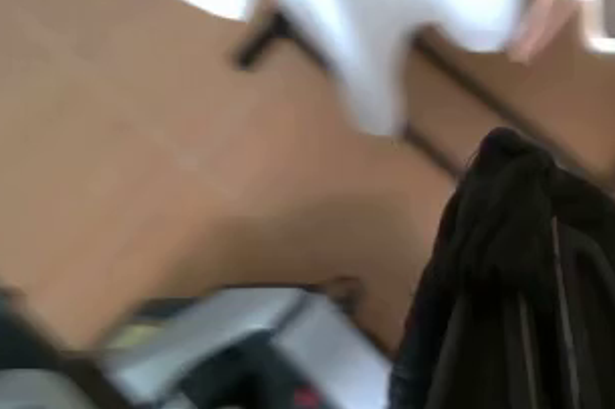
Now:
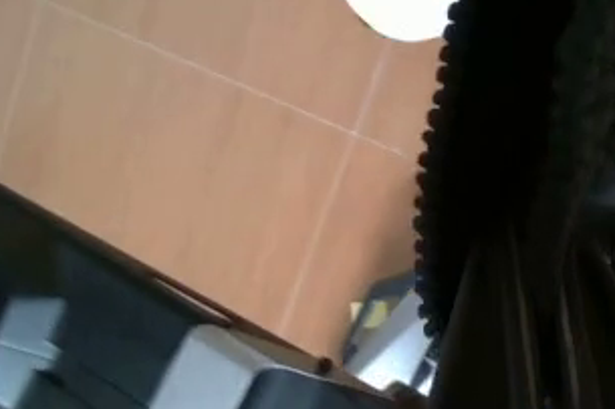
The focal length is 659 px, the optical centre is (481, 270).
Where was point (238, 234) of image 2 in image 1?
[27, 217]
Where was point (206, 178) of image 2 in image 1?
[16, 151]
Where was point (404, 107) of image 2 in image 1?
[247, 155]
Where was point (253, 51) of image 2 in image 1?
[118, 52]
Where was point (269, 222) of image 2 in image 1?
[66, 216]
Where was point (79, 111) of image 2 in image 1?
out of view
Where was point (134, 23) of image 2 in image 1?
out of view
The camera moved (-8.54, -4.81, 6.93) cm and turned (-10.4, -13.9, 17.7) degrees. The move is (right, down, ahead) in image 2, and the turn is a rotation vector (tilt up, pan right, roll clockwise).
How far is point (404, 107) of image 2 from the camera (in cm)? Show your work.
Match in image 1: (247, 155)
Lens distortion: small
With the camera's turn undone = (247, 155) rotated by (10.4, 13.9, -17.7) degrees = (367, 91)
Parallax in x = 367 − 404 = -37 px
Pixels from centre = 367 − 481 = -114 px
Depth = (focal length × move right − pixels from centre × move ahead) ÷ parallax = (659 × (-8.54) − (-114) × 6.93) ÷ (-37) = (-5627.86 − (-790.02)) ÷ (-37) = -4837.84 ÷ (-37) = 130.8 cm
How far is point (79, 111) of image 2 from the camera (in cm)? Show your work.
Match in image 1: out of view, so can't triangulate
Depth ≈ 147.9 cm
